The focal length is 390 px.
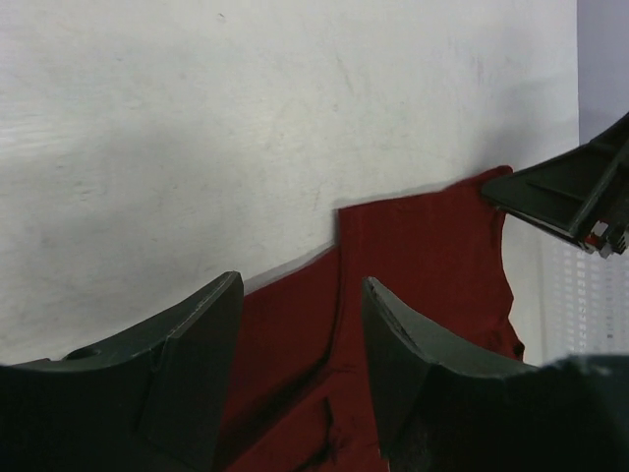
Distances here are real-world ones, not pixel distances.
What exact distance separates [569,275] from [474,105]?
0.969 ft

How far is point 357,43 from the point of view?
0.26 metres

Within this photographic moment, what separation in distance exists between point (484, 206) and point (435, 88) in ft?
0.36

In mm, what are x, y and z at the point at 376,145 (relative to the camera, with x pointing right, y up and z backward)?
(46, 68, -275)

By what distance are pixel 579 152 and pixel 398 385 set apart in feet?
0.90

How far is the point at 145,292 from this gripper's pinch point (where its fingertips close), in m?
0.08

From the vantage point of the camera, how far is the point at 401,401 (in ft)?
0.27

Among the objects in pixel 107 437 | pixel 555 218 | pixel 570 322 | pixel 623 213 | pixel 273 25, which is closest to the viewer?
pixel 107 437

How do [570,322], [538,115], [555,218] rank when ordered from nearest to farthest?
1. [555,218]
2. [538,115]
3. [570,322]

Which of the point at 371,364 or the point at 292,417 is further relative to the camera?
the point at 292,417

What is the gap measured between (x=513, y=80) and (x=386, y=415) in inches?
15.71

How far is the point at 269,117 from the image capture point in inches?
8.67

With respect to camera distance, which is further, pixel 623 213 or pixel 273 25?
pixel 623 213

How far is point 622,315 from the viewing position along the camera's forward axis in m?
0.57

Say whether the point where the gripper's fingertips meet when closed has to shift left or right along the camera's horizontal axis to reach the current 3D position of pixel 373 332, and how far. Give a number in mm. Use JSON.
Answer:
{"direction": "right", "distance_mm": 24}

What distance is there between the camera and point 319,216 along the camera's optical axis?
0.814ft

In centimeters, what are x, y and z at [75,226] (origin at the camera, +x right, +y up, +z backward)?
(-10.3, 0.6, -16.6)

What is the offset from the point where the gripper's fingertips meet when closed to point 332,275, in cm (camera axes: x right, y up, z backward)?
(1.8, -0.6, -10.0)

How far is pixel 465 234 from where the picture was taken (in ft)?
1.09

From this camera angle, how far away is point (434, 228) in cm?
30.5

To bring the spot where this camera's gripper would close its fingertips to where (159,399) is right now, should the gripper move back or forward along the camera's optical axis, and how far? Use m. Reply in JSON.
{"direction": "back", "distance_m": 0.074}

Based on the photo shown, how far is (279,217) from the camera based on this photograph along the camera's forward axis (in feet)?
0.75

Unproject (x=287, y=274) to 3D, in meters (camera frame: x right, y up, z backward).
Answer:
(-0.015, -0.021, -0.236)

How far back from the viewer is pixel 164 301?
0.19 meters

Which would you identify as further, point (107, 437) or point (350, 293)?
point (350, 293)

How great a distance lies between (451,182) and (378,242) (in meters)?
0.11

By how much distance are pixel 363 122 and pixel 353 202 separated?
55 mm
